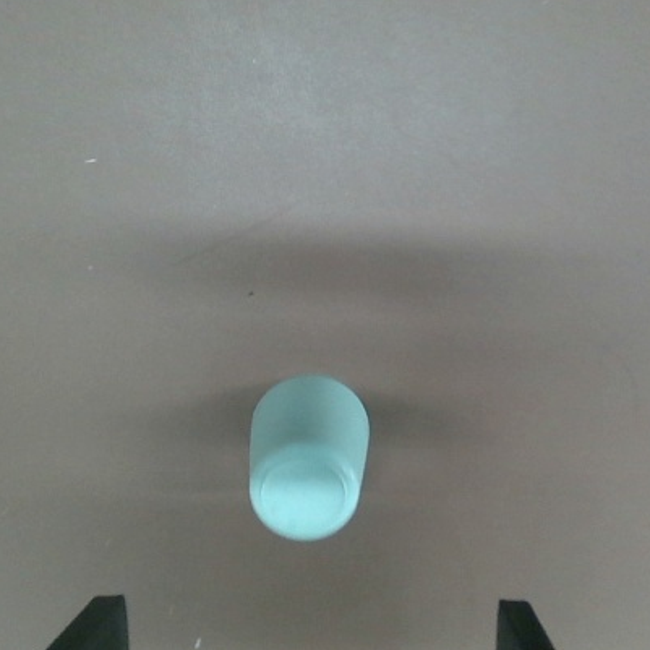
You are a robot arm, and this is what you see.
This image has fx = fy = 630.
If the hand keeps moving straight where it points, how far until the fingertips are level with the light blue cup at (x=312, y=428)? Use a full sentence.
The approach depth from the fingertips to the light blue cup at (x=312, y=428) is about 16.6 cm.
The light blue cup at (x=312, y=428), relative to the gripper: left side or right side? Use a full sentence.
The light blue cup at (x=312, y=428) is positioned to the gripper's left.
